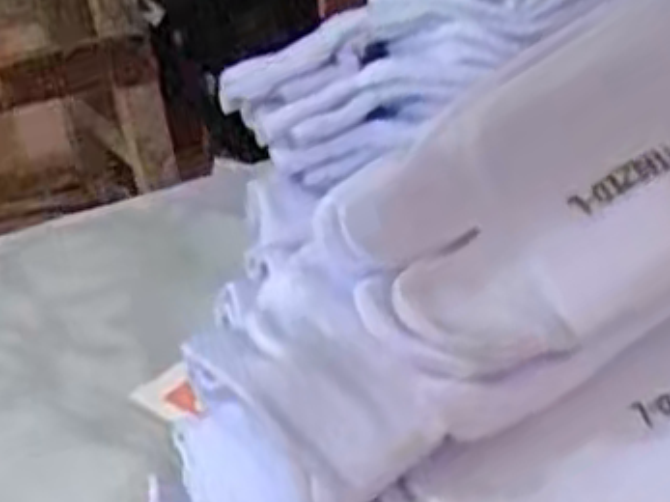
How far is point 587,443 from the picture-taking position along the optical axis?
12.02 inches

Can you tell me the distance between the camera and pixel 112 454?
0.503 meters

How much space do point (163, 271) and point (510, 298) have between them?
0.321 m

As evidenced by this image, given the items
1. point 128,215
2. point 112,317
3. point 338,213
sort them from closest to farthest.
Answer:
point 338,213 → point 112,317 → point 128,215

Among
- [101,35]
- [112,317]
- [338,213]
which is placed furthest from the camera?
[101,35]

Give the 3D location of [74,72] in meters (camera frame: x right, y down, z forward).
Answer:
(-0.328, -0.225, 1.596)

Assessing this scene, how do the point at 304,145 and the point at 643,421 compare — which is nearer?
the point at 643,421

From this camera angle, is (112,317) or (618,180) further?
(112,317)

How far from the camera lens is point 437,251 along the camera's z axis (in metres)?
0.329

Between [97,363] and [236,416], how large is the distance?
234 mm

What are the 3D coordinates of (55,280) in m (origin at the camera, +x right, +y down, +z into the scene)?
(-0.134, 0.014, 0.608)

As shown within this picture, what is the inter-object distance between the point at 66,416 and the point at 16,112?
1.161 meters

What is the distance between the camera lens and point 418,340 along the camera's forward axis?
0.306m

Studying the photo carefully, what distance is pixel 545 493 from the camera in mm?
296

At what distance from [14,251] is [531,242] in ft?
1.218

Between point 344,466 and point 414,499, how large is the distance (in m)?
0.018

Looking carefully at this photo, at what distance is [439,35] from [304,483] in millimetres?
137

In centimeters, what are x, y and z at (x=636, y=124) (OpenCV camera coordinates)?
(7.9, -3.3, 33.4)

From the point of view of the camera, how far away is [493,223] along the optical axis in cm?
33.2

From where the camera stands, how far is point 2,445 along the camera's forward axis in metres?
0.511

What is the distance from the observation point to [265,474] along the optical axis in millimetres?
313

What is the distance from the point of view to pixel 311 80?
0.368m

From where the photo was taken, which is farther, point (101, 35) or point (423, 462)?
point (101, 35)
